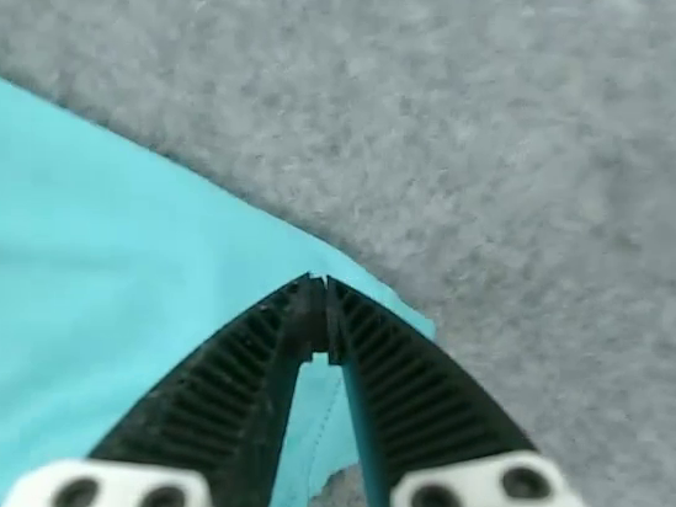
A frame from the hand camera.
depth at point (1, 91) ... 0.169 meters
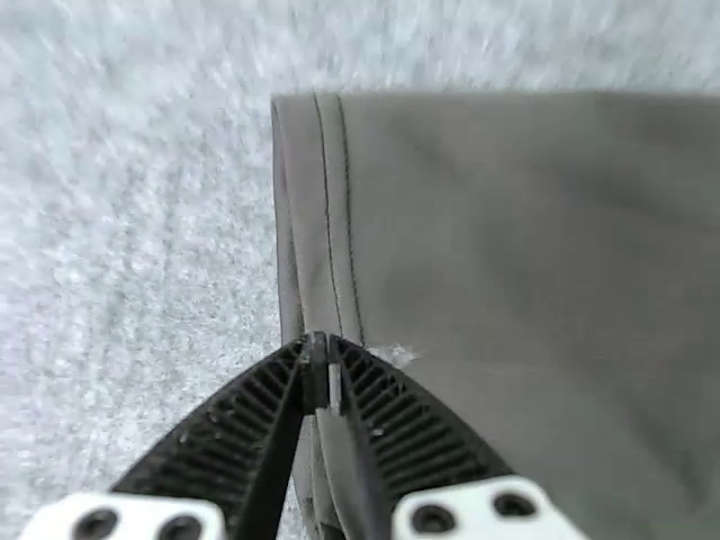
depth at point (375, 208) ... 0.156 meters
